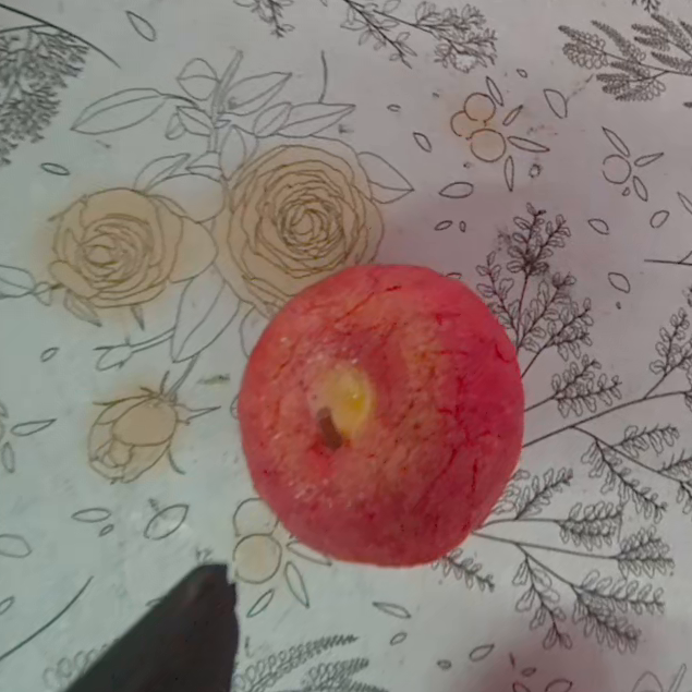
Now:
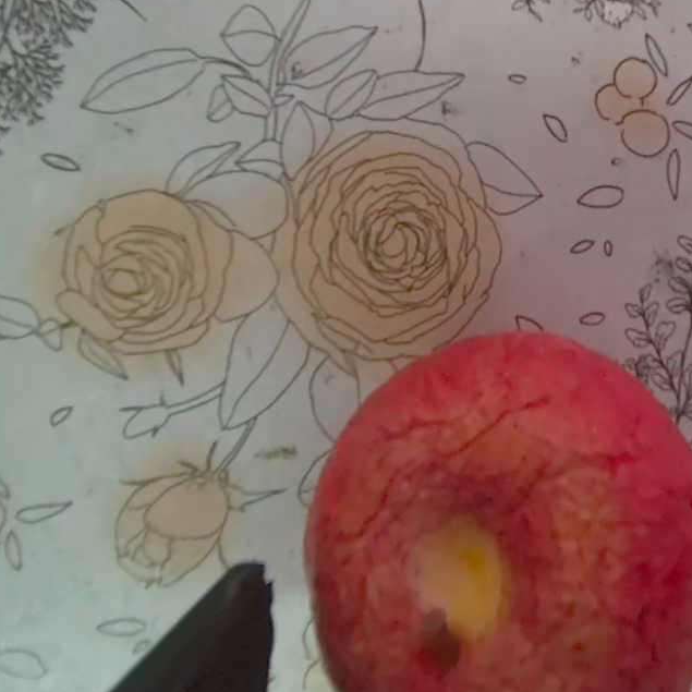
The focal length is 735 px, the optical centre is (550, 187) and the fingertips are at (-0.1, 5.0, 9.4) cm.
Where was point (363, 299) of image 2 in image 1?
[280, 265]
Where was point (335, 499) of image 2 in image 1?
[259, 360]
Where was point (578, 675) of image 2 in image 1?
[417, 444]
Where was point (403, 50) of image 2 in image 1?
[310, 89]
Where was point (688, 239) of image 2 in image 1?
[521, 219]
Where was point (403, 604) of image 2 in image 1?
[304, 416]
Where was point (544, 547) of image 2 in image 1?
[396, 370]
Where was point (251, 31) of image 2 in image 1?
[199, 76]
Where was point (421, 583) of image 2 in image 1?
[316, 403]
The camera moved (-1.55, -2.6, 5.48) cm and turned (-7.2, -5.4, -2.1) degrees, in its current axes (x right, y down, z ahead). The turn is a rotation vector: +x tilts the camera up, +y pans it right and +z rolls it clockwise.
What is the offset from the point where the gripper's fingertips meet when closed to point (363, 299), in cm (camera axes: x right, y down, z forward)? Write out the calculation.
Match in image 1: (280, 265)
Lens distortion: small
With the camera's turn undone = (280, 265) rotated by (7.2, 5.4, 2.1) degrees = (356, 163)
Shift in y = 163 - 299 = -136 px
Pixels from centre = 163 - 187 = -24 px
Depth = (focal length * move down - pixels from centre * move ahead) / shift = (735 * (-2.6) - (-24) * 5.48) / (-136) = (-1911 - (-131.52)) / (-136) = -1779.48 / (-136) = 13.1 cm
Right of the camera = (x - centre x) * depth / focal length = (363 - 550) * 13.1 / 735 = -3.3 cm
Down from the camera = (y - centre y) * depth / focal length = (299 - 187) * 13.1 / 735 = 2.0 cm
Offset = (right, down, depth) - fingertips = (-3.3, 2.0, 13.1) - (-0.1, 5.0, 9.4) = (-3.2, -3.0, 3.7) cm
If I closed now, would that point be between the fingertips? no
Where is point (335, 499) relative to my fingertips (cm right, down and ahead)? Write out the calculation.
Match in image 1: (259, 360)
Lens distortion: small
With the camera's turn undone = (259, 360) rotated by (7.2, 5.4, 2.1) degrees = (337, 252)
Shift in y = 252 - 499 = -247 px
Pixels from centre = 252 - 187 = 65 px
Depth = (focal length * move down - pixels from centre * move ahead) / shift = (735 * (-2.6) - 65 * 5.48) / (-247) = (-1911 - 356.2) / (-247) = -2267.2 / (-247) = 9.2 cm
Right of the camera ≈ -2.7 cm
Down from the camera ≈ 3.7 cm
Offset = (right, down, depth) - fingertips = (-2.7, 3.7, 9.2) - (-0.1, 5.0, 9.4) = (-2.6, -1.3, -0.2) cm
If I closed now, would that point be between the fingertips? maybe
